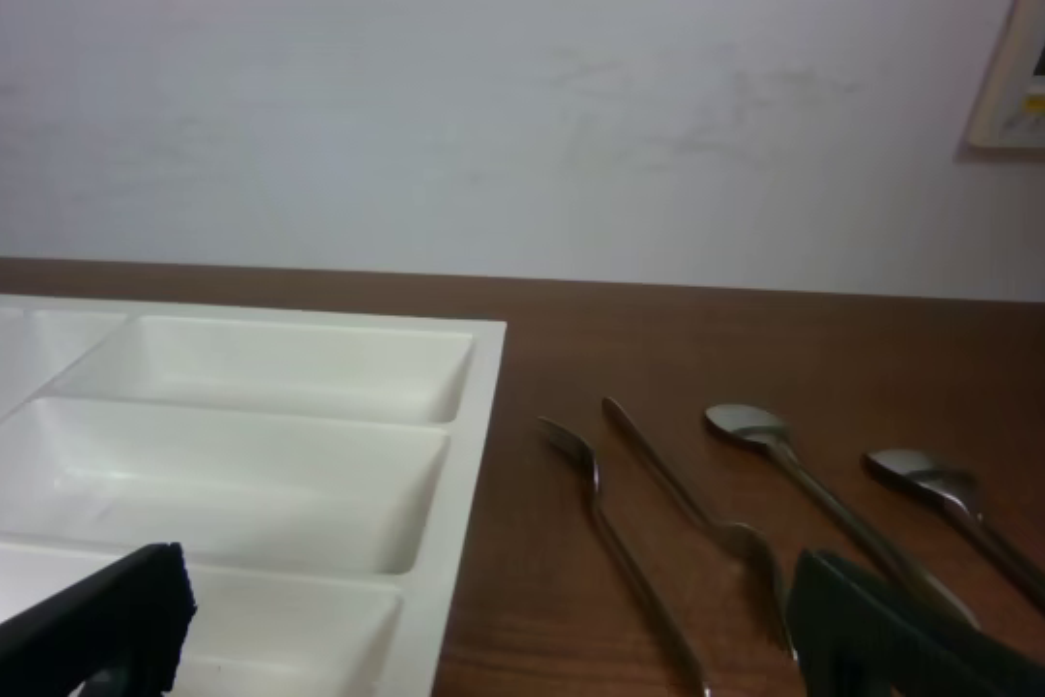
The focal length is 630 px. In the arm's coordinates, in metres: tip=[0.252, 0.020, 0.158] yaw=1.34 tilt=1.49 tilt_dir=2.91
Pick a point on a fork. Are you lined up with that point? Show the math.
Fork: pixel (614, 533)
Where the gripper would land if lowered straight down: below the picture
Error right in the picture ≈ 0.068 m
Error up in the picture ≈ 0.173 m
Picture right, in the arm's axes = (cos(yaw), sin(yaw)) = (cos(1.34), sin(1.34)) = (0.229, 0.973)
Picture up, in the arm's axes = (-sin(yaw), cos(yaw)) = (-0.973, 0.229)
Move = error right · picture right + error up · picture up = 0.068 · (0.229, 0.973) + 0.173 · (-0.973, 0.229) = (-0.153, 0.106) m
New position = tip + move = (0.252, 0.020) + (-0.153, 0.106) = (0.099, 0.126) m
Length of the move = √((-0.153)² + 0.106²) = 0.186 m
Lined up (within 0.02 m)? 0.186 ≥ 0.02, so no
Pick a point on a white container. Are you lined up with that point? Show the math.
White container: pixel (471, 419)
Where the gripper would land if lowered straight down: below the picture
Error right in the picture ≈ -0.007 m
Error up in the picture ≈ 0.204 m
Picture right, in the arm's axes = (cos(yaw), sin(yaw)) = (cos(1.34), sin(1.34)) = (0.229, 0.973)
Picture up, in the arm's axes = (-sin(yaw), cos(yaw)) = (-0.973, 0.229)
Move = error right · picture right + error up · picture up = -0.007 · (0.229, 0.973) + 0.204 · (-0.973, 0.229) = (-0.200, 0.040) m
New position = tip + move = (0.252, 0.020) + (-0.200, 0.040) = (0.052, 0.060) m
Length of the move = √((-0.200)² + 0.040²) = 0.204 m
Lined up (within 0.02 m)? 0.204 ≥ 0.02, so no
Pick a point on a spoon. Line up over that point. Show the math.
Spoon: pixel (755, 424)
Where the gripper would land if lowered straight down: below the picture
Error right in the picture ≈ 0.174 m
Error up in the picture ≈ 0.264 m
Picture right, in the arm's axes = (cos(yaw), sin(yaw)) = (cos(1.34), sin(1.34)) = (0.229, 0.973)
Picture up, in the arm's axes = (-sin(yaw), cos(yaw)) = (-0.973, 0.229)
Move = error right · picture right + error up · picture up = 0.174 · (0.229, 0.973) + 0.264 · (-0.973, 0.229) = (-0.217, 0.230) m
New position = tip + move = (0.252, 0.020) + (-0.217, 0.230) = (0.035, 0.250) m
Length of the move = √((-0.217)² + 0.230²) = 0.316 m
Already lined up (within 0.02 m)? 0.316 ≥ 0.02, so no
